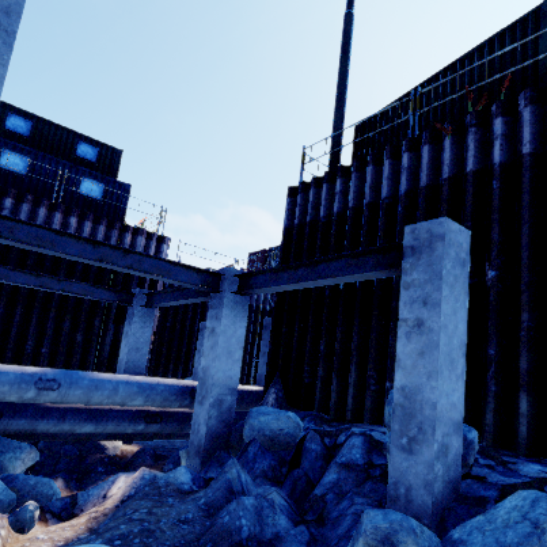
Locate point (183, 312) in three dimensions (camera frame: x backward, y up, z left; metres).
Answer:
(-23.42, -2.18, 4.63)

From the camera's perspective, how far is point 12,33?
2615mm

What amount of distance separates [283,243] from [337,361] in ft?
13.2

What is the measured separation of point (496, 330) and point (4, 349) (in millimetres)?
15055

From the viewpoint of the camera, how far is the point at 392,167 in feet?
31.4

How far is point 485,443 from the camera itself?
644cm

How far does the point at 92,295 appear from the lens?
12.6 m

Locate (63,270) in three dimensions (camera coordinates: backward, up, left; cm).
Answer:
(-1637, 2, 747)

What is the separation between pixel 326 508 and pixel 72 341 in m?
13.4

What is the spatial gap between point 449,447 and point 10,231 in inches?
279

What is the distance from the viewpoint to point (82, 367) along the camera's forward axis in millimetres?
16394

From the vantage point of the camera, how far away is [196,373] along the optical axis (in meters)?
19.5

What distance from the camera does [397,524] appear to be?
3577mm

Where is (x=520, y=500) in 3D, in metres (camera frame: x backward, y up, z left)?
(-3.71, -2.10, -2.29)

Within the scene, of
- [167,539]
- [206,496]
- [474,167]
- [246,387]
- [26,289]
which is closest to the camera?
[167,539]

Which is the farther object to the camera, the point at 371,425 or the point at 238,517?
the point at 371,425

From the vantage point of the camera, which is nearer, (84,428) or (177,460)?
(84,428)

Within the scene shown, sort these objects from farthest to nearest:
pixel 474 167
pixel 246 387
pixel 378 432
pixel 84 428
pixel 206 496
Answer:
1. pixel 246 387
2. pixel 84 428
3. pixel 474 167
4. pixel 378 432
5. pixel 206 496

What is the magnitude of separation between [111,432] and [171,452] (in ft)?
7.62

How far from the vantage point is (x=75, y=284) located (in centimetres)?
1239

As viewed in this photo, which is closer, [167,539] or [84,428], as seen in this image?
[167,539]

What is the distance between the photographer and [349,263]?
6.74 metres

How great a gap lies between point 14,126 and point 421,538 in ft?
75.3
